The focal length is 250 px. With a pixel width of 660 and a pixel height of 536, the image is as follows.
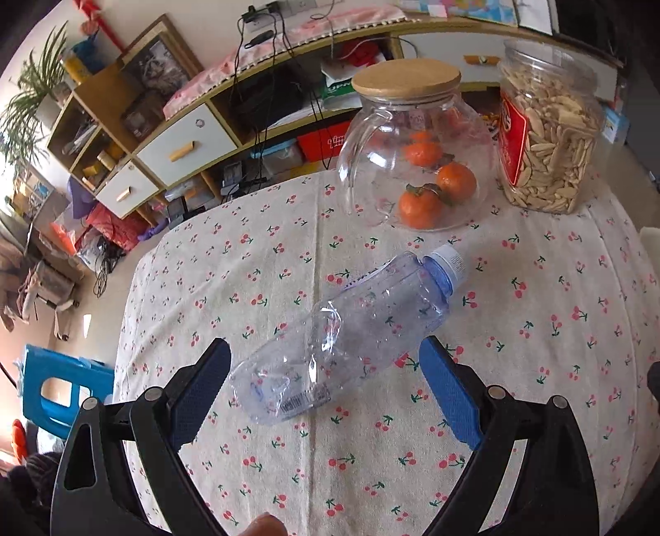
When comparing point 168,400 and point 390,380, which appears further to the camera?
point 390,380

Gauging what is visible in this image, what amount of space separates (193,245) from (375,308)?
0.929 ft

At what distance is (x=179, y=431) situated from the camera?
0.060 metres

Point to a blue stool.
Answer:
(54,379)

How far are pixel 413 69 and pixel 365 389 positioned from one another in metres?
0.246

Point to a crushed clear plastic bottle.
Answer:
(351, 330)

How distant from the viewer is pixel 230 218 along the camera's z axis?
12.47 inches

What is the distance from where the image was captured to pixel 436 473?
0.406ft

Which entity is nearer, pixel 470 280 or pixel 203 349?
pixel 470 280

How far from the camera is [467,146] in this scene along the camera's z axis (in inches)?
6.24

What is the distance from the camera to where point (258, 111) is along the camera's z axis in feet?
2.128

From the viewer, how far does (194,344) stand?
9.70 inches

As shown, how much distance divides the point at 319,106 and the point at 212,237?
52.7 centimetres

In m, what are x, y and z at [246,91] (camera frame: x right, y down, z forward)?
(-0.239, -0.548, 0.597)

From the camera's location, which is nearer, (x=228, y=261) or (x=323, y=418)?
(x=323, y=418)

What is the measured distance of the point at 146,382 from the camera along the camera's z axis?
249 mm

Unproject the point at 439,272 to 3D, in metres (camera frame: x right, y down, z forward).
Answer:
(0.075, -0.001, 0.156)

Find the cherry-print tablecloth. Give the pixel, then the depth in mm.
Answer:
(536, 330), 142 mm

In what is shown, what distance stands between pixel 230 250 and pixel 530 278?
0.313 metres

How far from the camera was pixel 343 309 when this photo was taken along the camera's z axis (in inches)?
6.17
